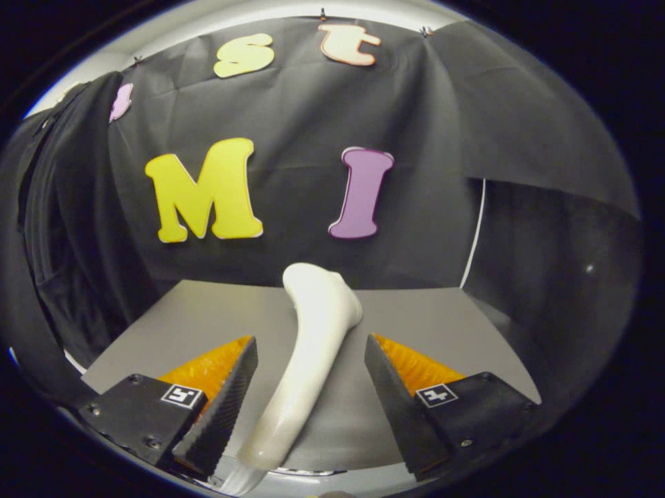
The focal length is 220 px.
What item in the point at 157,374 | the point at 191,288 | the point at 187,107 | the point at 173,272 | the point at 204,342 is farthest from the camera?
the point at 173,272

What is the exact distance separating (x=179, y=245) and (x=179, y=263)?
73mm

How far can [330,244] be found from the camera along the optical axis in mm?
637

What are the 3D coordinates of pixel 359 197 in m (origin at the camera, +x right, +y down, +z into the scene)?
(0.074, -0.161, 0.594)

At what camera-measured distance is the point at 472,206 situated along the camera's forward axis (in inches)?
22.39

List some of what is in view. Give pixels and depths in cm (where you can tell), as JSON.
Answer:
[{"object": "garment steamer", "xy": [309, 360]}, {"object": "flat grey worktop", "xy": [433, 325], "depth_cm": 22.6}]

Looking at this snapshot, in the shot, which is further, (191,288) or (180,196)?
(180,196)

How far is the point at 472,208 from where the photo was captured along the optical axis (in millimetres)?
572

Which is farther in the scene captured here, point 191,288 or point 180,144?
point 180,144

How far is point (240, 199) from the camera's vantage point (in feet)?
1.74

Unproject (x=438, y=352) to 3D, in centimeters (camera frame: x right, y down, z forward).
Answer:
(10.9, 11.7, 18.1)

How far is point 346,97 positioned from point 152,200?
0.65 metres

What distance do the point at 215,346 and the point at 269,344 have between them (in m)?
0.06

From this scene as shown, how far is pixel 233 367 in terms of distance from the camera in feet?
0.31

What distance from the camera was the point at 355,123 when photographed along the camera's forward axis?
1.652 feet

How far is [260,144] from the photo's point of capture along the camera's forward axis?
0.49 m

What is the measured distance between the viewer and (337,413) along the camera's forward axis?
12.6 cm

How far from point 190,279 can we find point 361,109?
778 mm
